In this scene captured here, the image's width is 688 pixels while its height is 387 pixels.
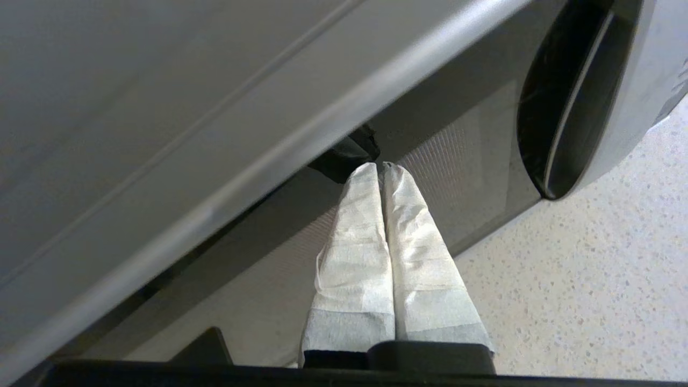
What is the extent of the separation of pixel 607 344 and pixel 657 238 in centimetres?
9.3

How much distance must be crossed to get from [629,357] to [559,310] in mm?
52

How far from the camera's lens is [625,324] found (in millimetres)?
262

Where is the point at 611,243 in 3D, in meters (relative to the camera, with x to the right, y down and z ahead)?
(0.219, 0.039, 0.281)

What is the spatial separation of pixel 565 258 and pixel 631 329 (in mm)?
65

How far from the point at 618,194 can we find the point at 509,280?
0.116 metres

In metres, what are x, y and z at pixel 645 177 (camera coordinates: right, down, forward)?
(0.252, -0.015, 0.287)

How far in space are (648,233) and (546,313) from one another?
4.04 inches

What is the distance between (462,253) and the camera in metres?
0.329

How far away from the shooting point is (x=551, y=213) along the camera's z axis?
30.6cm

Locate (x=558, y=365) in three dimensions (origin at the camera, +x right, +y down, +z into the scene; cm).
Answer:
(16.8, 13.3, 26.9)

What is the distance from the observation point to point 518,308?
29.2cm

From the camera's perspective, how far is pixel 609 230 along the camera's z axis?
0.285 metres

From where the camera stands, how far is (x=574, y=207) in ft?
0.984

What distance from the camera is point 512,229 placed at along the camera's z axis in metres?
0.313

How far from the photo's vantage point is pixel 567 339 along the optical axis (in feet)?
0.894

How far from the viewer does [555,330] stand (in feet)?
0.909

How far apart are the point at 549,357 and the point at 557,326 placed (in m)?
0.025
